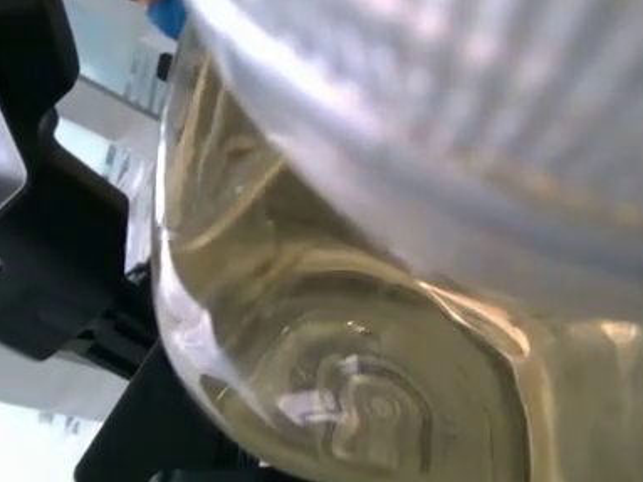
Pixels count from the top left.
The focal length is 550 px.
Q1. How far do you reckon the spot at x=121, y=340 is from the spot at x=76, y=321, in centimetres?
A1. Roughly 2.5 centimetres.

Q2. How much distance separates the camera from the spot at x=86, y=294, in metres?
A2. Estimated at 0.278 metres.

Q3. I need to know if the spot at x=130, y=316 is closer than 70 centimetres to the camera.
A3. Yes

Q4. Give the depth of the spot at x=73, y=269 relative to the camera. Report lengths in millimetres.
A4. The spot at x=73, y=269 sits about 270 millimetres away.

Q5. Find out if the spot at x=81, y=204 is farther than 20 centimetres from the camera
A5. Yes

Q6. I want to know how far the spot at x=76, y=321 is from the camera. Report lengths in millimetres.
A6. Depth: 283 millimetres.

